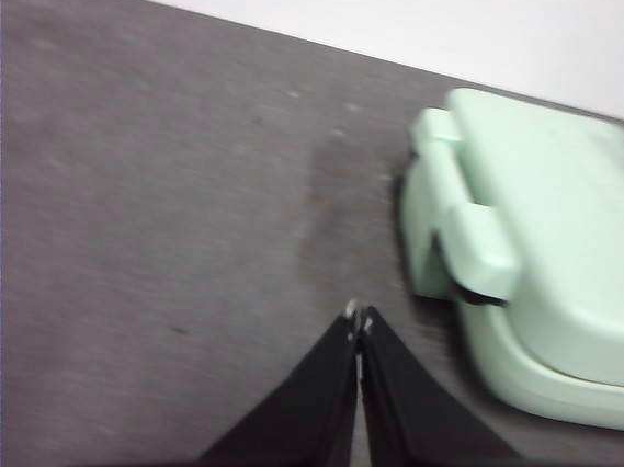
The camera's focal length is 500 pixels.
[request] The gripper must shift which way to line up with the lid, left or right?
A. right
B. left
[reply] A
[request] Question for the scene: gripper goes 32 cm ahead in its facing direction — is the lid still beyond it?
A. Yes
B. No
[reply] B
